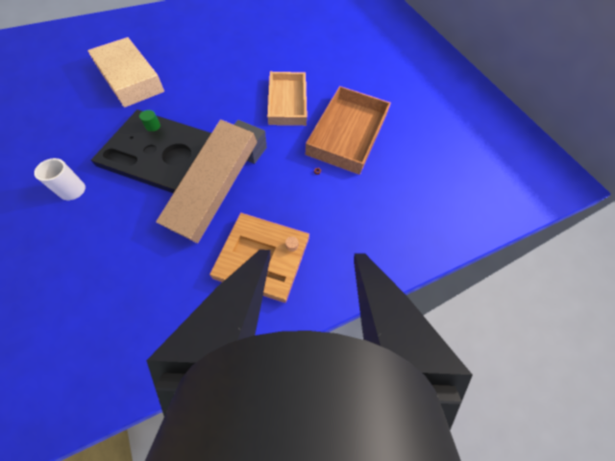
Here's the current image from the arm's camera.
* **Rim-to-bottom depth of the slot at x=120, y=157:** 9 mm
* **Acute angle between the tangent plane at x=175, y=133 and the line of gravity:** 90°
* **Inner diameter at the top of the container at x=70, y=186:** 32 mm
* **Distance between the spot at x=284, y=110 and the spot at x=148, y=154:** 229 mm
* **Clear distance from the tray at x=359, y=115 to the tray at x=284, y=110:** 24 mm
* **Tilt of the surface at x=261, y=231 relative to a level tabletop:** 0°
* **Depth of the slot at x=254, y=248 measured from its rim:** 8 mm
